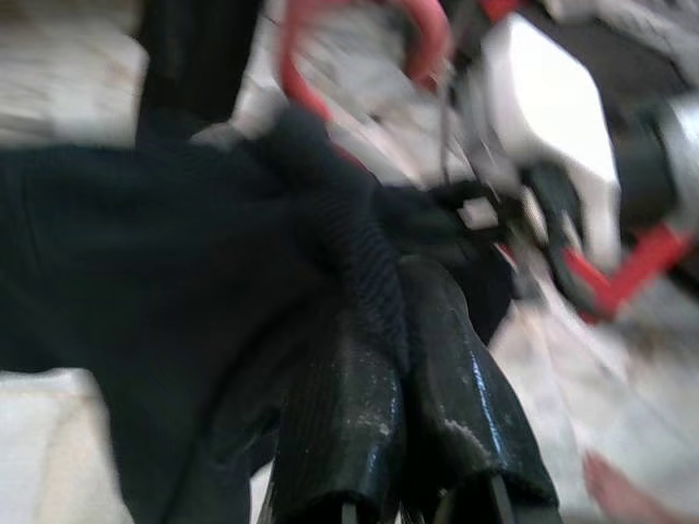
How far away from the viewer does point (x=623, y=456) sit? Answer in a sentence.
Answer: Point (x=623, y=456) has a depth from the camera of 91.6 centimeters.
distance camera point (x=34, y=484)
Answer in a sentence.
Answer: From the viewpoint of this photo, point (x=34, y=484) is 66.8 centimeters away.
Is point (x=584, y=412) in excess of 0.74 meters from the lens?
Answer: yep
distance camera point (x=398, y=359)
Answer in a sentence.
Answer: The depth of point (x=398, y=359) is 6.1 centimeters.
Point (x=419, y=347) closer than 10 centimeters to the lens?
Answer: yep
